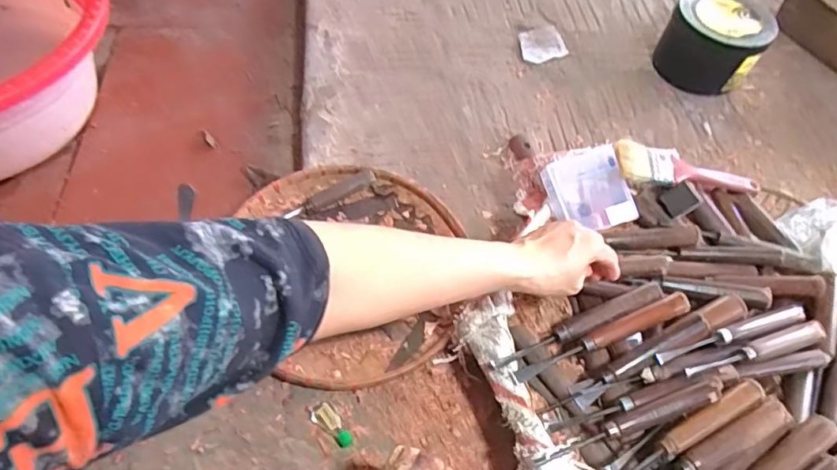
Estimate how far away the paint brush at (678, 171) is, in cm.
62.9
